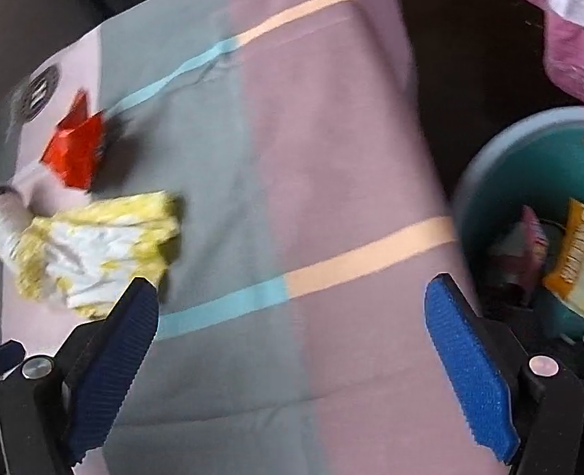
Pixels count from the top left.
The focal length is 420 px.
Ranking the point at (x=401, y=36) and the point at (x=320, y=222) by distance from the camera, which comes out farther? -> the point at (x=401, y=36)
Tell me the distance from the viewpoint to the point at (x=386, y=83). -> 0.258m
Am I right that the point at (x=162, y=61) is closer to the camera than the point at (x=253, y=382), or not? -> no
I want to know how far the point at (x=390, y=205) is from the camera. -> 0.231m
